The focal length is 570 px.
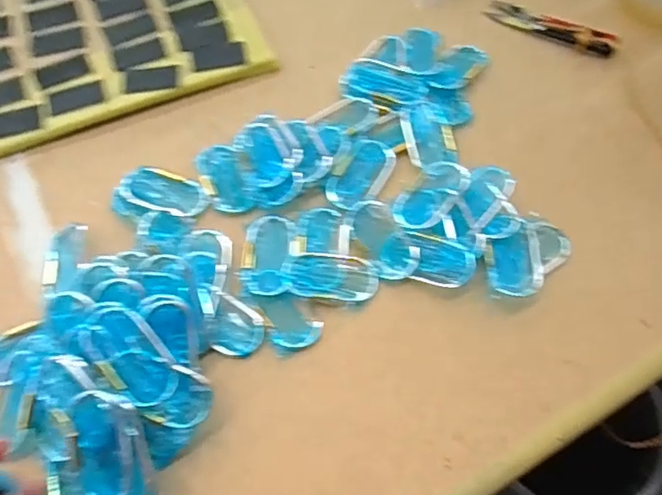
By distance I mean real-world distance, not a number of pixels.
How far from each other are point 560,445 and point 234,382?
19.1 centimetres

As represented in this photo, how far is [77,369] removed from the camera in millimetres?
310

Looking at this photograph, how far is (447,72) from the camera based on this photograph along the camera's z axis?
0.437 metres

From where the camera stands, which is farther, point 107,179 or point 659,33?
point 659,33

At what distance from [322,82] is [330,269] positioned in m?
0.167

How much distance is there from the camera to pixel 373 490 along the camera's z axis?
309 mm

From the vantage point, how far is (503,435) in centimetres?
32.2

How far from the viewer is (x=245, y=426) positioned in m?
0.325

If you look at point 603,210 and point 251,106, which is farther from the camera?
point 251,106

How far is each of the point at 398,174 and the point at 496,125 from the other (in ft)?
0.289

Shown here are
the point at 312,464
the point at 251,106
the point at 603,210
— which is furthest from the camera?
the point at 251,106

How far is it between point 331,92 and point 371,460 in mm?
274

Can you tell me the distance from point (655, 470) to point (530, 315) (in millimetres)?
582

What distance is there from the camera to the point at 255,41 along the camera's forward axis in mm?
448

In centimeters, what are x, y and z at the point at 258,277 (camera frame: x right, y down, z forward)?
(-4.6, 1.9, 36.5)

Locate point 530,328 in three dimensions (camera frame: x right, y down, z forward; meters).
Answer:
(0.125, 0.050, 0.354)

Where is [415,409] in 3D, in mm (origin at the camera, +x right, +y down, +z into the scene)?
(49, 94, 330)

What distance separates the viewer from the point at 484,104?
433mm

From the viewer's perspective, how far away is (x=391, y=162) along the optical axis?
15.83 inches

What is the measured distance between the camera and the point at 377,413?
0.327 meters

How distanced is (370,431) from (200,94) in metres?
0.275

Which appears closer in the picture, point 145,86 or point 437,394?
point 437,394

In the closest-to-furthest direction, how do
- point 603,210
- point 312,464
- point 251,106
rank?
point 312,464 < point 603,210 < point 251,106
